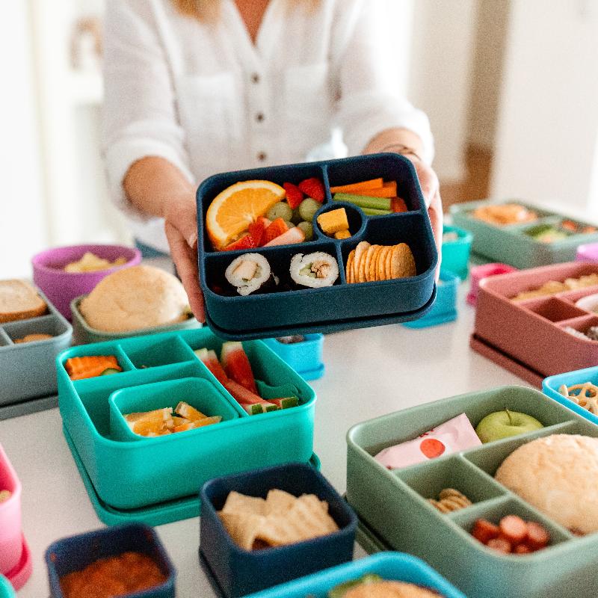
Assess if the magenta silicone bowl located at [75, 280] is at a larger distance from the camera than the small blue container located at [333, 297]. yep
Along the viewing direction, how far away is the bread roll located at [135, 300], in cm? about 111.8 cm
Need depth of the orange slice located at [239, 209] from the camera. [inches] about 38.8 in
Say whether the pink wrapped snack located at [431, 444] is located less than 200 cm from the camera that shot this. yep
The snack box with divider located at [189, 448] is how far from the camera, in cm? about 90.7 cm
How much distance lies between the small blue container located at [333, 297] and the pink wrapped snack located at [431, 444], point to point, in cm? about 14.5 cm
